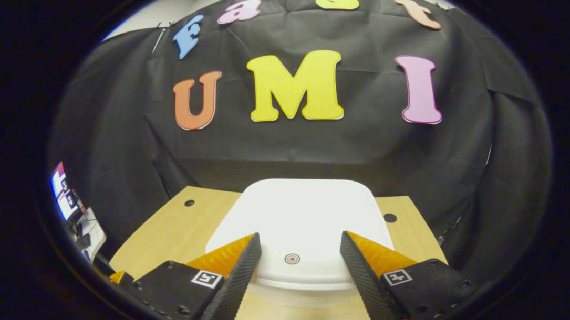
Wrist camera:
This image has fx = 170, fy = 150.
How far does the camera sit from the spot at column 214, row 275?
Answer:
Somewhere near 6.5 cm.
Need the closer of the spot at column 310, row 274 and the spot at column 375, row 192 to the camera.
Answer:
It's the spot at column 310, row 274.
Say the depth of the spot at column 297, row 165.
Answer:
Depth: 64.5 cm.
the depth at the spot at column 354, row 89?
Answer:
I'd estimate 48.9 cm.
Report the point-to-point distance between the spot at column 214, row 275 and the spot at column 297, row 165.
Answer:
About 58.9 cm.
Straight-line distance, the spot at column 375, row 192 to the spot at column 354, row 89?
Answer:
Somewhere around 46.9 cm.
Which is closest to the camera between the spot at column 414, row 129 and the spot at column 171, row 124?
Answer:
Pretty sure it's the spot at column 414, row 129.
